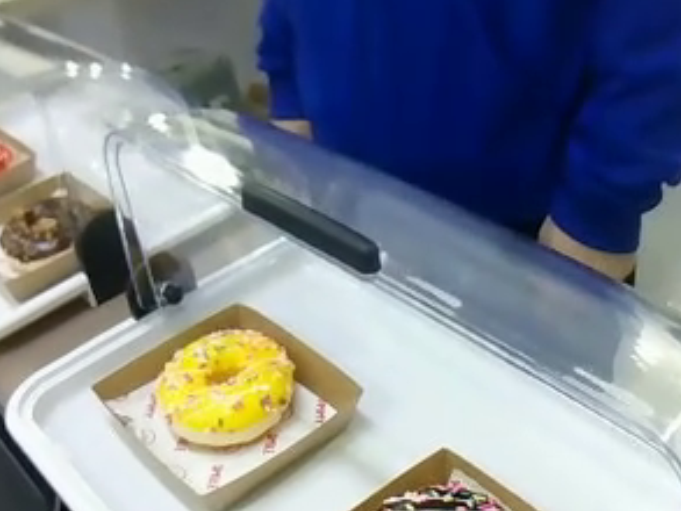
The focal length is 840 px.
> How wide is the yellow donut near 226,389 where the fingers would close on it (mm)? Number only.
92
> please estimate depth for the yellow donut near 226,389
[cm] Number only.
53.9
